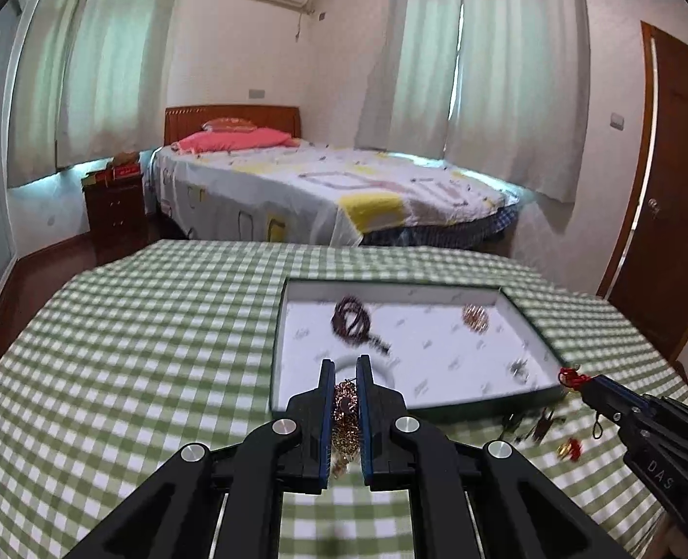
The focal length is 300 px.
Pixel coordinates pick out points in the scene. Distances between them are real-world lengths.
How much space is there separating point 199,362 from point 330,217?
469mm

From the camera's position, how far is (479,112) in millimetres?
1513

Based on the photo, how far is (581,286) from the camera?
1.435m

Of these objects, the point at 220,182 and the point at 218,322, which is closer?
the point at 218,322

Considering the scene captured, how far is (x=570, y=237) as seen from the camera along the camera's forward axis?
4.659 feet

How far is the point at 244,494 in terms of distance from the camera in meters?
0.049

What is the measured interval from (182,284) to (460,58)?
2.122 metres

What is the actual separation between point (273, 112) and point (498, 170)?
2116mm

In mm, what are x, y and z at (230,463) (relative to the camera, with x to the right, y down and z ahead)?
(-31, 49, 65)

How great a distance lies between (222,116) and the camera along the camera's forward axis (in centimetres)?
218.3

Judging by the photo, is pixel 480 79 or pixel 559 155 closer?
pixel 559 155

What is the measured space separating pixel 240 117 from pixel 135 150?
1.007 m

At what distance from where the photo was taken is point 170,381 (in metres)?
0.257

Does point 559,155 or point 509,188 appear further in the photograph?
point 509,188

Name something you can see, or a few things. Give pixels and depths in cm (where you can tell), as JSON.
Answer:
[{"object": "door", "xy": [678, 210]}, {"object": "green tray", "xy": [531, 331], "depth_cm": 35.1}]

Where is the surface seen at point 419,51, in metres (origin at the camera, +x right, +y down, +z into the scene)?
(0.527, -1.620, 1.599)

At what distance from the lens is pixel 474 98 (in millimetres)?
1502

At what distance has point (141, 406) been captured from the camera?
0.720ft
